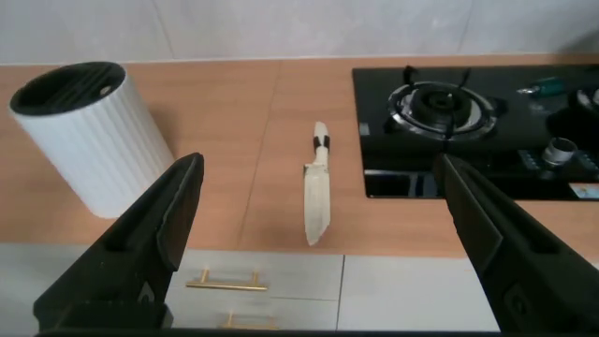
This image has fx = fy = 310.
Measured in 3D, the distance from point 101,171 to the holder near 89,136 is 5 centimeters.
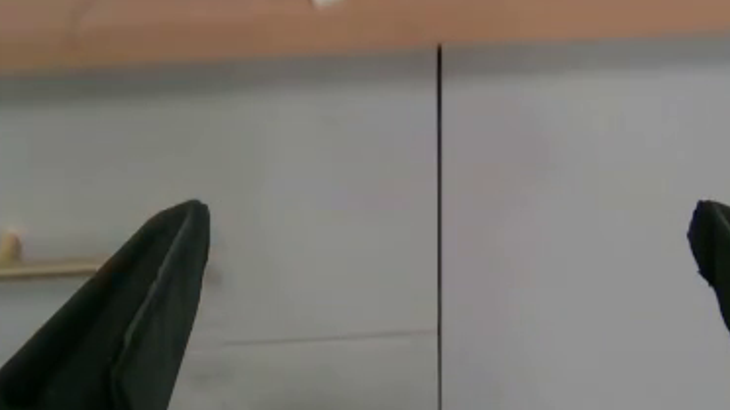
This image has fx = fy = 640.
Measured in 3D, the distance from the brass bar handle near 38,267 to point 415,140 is 23 centimeters.
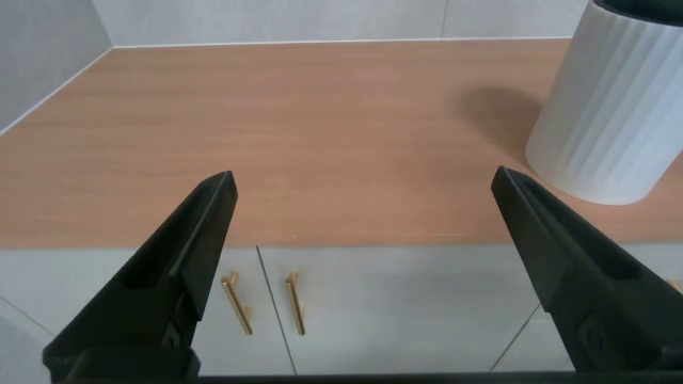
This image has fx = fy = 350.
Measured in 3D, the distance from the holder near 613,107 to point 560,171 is 9 centimeters.
